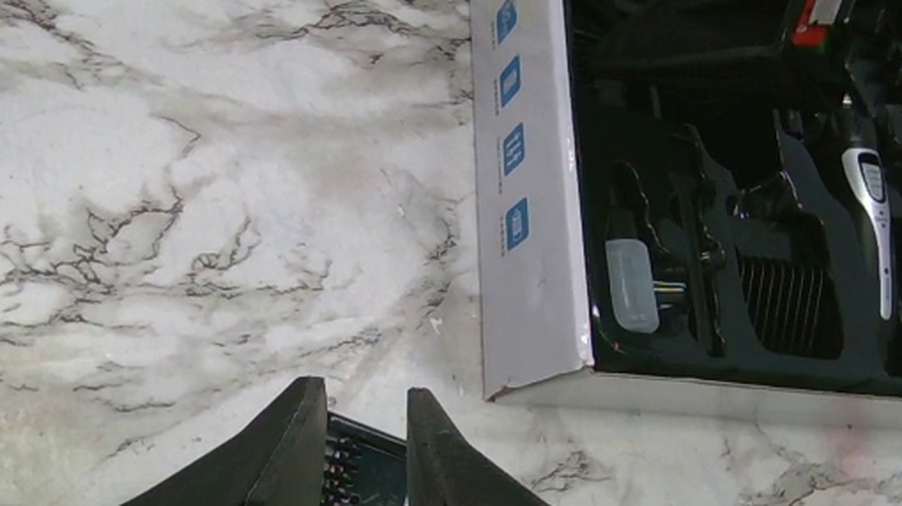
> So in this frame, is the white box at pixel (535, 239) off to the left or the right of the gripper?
right
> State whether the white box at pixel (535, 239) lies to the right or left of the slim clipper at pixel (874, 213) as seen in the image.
left
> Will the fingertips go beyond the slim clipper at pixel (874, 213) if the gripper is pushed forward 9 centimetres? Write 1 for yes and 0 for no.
0
